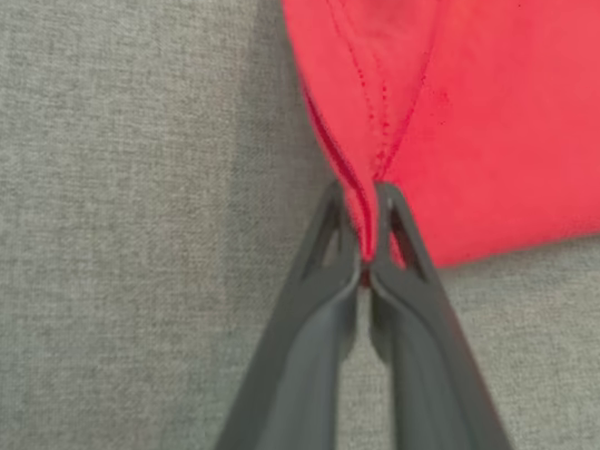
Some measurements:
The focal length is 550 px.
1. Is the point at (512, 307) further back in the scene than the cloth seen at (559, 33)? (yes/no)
No.
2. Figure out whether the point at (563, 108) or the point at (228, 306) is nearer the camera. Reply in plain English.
Out of the point at (228, 306) and the point at (563, 108), closest to the camera is the point at (228, 306).
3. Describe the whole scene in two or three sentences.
A dark grey gripper reaches in from the bottom of the view and pinches the edge of a piece of red fabric. The fabric has visible stitching near the pinched fold and extends toward the upper right. Beneath it is a plain grey surface with a woven texture.
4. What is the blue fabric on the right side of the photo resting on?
The fabric is red, on a grey woven surface.
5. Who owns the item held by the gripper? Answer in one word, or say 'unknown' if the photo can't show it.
Unknown
